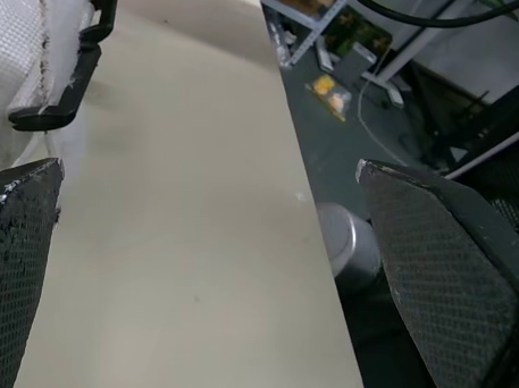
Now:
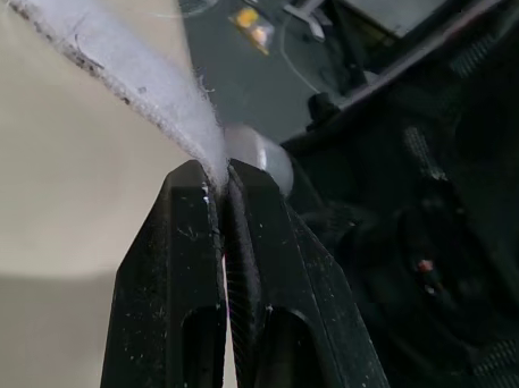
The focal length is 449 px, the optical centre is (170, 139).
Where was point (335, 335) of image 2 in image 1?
on the gripper
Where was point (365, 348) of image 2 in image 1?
on the gripper
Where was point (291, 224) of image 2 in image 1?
on the gripper
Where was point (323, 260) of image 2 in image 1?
on the gripper
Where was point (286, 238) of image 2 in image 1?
on the gripper
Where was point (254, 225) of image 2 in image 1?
on the gripper
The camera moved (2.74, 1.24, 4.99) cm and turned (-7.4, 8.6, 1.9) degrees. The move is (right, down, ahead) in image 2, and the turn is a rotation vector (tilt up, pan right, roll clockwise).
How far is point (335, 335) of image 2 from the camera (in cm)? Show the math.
In image 1: it moves with the camera, so can't triangulate
Depth by eye ≈ 5.9 cm
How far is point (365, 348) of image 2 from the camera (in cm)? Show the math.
In image 1: it moves with the camera, so can't triangulate
Depth by eye ≈ 5.8 cm
